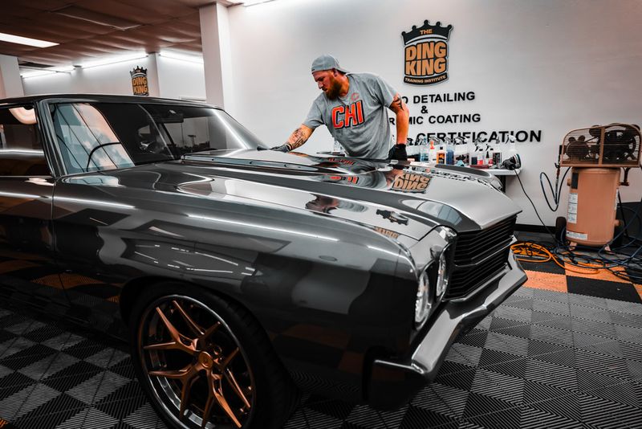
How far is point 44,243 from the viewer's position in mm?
1662

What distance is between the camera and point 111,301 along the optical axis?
59.4 inches

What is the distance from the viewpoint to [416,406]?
5.52 feet

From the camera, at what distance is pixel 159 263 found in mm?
1318

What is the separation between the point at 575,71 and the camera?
444 cm

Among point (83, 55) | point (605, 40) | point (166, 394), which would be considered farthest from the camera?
point (83, 55)

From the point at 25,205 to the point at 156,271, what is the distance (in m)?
0.90

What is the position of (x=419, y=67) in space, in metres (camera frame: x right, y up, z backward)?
(1.29, 1.93, -5.14)

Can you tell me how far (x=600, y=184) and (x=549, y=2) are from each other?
87.4 inches

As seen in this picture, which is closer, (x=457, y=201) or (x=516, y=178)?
(x=457, y=201)

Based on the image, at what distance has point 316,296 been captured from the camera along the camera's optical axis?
1110 millimetres

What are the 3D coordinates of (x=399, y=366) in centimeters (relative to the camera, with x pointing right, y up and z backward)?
(21, -41, -106)

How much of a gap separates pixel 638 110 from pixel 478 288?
4193mm

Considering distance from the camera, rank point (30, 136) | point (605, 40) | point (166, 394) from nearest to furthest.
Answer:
1. point (166, 394)
2. point (30, 136)
3. point (605, 40)

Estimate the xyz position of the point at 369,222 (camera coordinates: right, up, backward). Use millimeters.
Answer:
(150, -24, -1215)

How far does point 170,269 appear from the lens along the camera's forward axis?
4.25 feet

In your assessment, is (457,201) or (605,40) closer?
(457,201)

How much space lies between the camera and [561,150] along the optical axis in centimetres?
410

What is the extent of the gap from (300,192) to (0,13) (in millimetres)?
8833

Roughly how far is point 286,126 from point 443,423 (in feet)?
17.2

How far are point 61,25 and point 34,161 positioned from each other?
7930mm

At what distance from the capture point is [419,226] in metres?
1.26

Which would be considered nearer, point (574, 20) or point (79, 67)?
point (574, 20)
